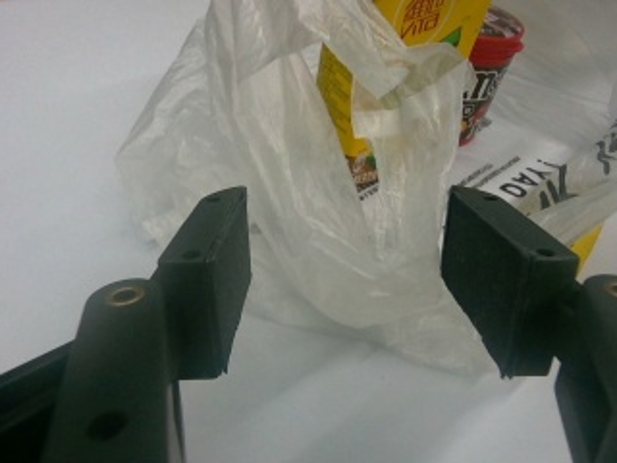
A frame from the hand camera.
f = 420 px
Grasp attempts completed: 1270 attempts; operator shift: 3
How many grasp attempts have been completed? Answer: A total of 1270 grasp attempts have been completed.
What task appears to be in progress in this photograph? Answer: The gripper appears to be positioned to grasp a translucent plastic bag.
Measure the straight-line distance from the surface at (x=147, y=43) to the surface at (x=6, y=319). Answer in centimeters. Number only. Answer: 24.7
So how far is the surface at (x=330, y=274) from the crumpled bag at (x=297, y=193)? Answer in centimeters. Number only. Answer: 3.4
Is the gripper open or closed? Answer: The gripper is open, with a wide gap between its two jaws.
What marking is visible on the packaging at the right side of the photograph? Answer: Dark printed lettering, including what appears to be the word "DAY!", is visible on the packaging.
